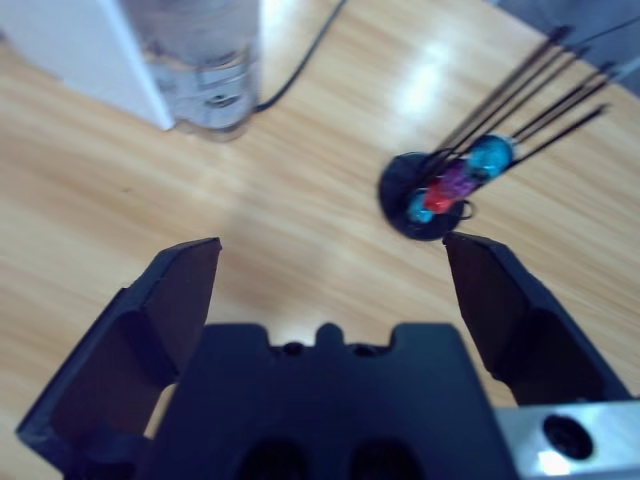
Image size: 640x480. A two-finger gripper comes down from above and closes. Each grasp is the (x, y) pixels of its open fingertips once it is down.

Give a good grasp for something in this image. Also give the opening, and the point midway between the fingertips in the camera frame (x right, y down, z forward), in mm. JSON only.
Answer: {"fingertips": [[551, 125], [567, 147]], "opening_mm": 28, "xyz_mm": [243, -124, 308]}

